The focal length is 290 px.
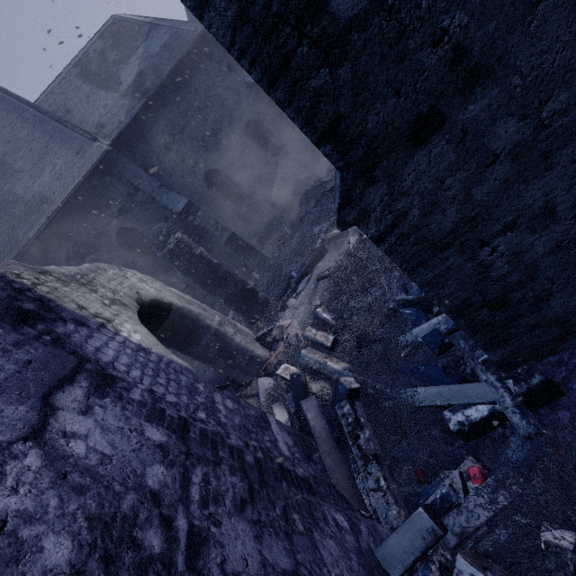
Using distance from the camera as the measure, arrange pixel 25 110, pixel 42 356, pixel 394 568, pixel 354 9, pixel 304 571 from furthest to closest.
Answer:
pixel 25 110, pixel 394 568, pixel 42 356, pixel 304 571, pixel 354 9

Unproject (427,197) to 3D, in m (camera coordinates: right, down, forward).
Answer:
(0.86, -0.56, 1.78)

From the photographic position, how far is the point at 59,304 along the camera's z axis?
2.66 meters

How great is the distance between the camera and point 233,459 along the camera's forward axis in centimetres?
222

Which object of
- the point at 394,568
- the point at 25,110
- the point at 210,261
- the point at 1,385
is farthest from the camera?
the point at 25,110

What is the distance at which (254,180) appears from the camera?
12844mm

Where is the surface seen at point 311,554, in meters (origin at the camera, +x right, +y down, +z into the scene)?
(0.15, 1.73, 1.87)

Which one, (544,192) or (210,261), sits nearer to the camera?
(544,192)

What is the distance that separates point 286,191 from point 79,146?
8151 mm

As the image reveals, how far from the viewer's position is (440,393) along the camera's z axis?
2.81m

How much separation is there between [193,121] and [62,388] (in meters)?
12.8

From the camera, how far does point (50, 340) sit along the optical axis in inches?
81.7

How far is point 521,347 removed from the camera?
2.43m

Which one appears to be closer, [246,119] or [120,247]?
[120,247]

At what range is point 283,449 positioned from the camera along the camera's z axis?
2.86m

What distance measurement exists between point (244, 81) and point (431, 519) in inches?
590

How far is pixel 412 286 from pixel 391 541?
2873mm

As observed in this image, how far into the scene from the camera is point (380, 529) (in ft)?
8.05

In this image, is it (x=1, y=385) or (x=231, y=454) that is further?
(x=231, y=454)

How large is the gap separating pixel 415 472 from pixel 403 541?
0.59m

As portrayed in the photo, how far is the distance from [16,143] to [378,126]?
1550 cm

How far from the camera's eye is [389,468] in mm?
2686

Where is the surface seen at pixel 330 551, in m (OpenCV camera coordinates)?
(0.30, 1.84, 2.01)
